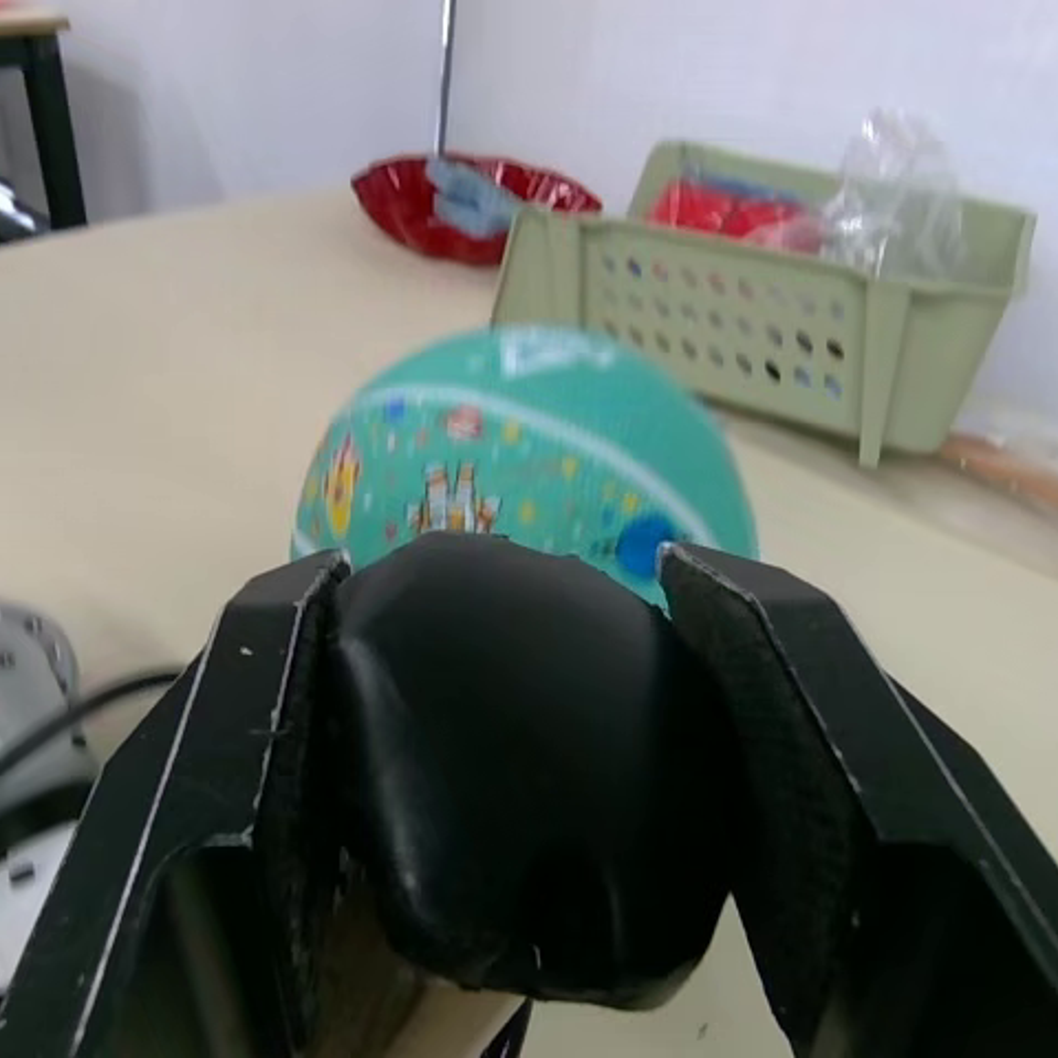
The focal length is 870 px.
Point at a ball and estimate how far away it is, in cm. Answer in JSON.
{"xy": [545, 439], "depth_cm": 27.2}
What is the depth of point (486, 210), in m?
0.799
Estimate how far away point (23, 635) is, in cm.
27.5
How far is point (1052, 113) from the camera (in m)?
0.624
